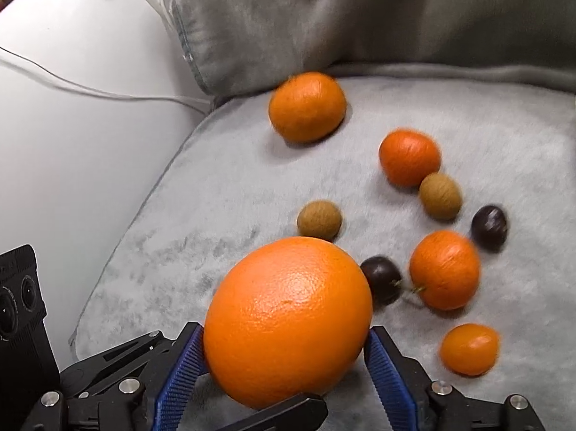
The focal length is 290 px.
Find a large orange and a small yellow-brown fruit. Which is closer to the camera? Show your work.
Large orange: at (289, 317), depth ≈ 9.6 cm
Small yellow-brown fruit: at (440, 196), depth ≈ 14.0 cm
Compare the depths: 9.6 < 14.0
Answer: large orange
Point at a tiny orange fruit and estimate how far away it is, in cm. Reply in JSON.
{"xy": [469, 349], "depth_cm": 10.0}
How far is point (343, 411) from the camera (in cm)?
12.8
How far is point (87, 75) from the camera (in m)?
0.26
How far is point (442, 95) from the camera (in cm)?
19.3
